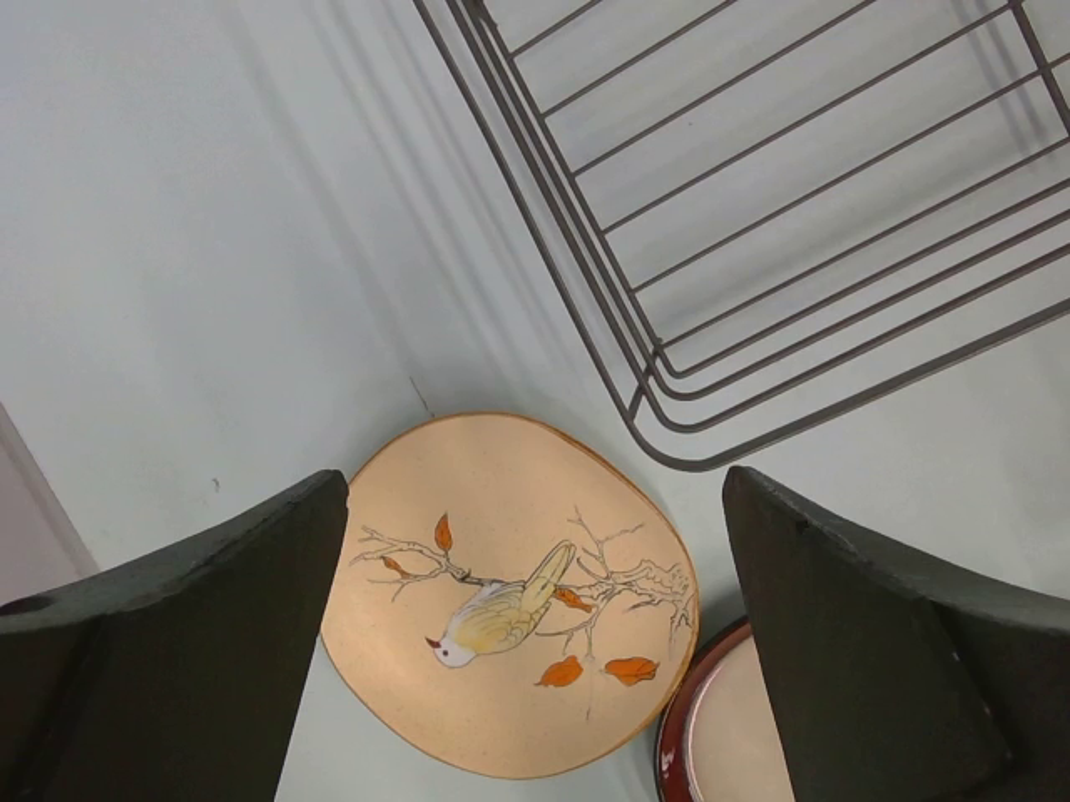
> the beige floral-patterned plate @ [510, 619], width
20.2 centimeters
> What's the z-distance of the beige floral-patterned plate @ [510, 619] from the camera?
36.0 centimeters
